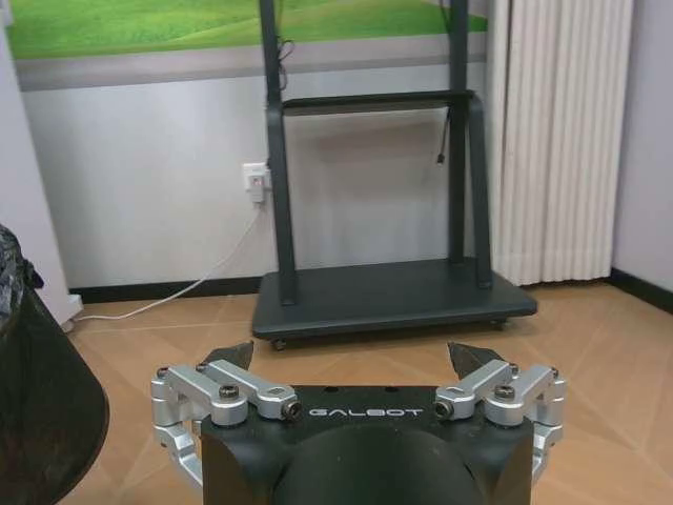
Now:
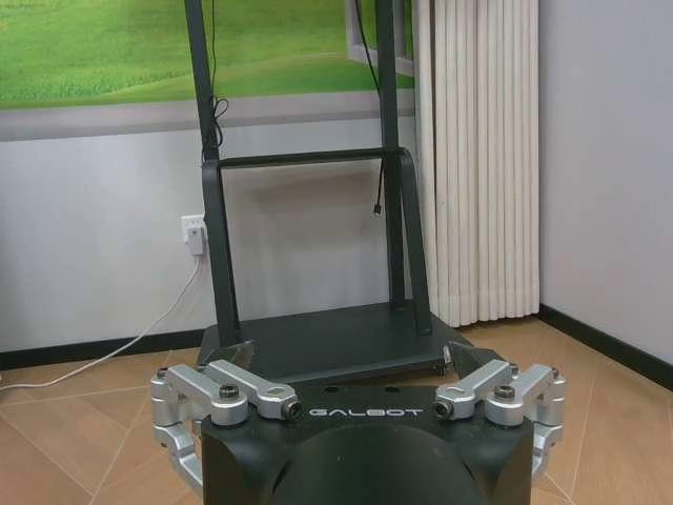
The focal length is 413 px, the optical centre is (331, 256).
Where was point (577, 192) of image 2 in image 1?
[669, 143]
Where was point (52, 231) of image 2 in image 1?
[124, 175]
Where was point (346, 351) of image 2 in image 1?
[403, 300]
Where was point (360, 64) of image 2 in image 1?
[430, 6]
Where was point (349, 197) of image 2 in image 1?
[411, 148]
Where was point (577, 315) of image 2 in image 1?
[655, 279]
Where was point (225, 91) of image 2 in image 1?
[291, 33]
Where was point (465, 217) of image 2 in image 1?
[535, 170]
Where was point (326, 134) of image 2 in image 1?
[391, 81]
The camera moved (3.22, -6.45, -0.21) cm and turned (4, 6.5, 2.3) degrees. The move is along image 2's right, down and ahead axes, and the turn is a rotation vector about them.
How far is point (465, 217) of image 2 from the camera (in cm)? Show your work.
Match in image 1: (535, 170)
Lens distortion: small
With the camera's turn undone = (535, 170) rotated by (-4, -6.5, -2.3) degrees = (475, 196)
Disparity in y = 196 − 217 = -21 px
Pixels from centre = 196 − 256 = -60 px
Depth = (focal length × move down − pixels from centre × move ahead) ÷ disparity = (413 × (-6.45) − (-60) × (-0.21)) ÷ (-21) = (-2663.85 − 12.6) ÷ (-21) = -2676.45 ÷ (-21) = 127.4 cm
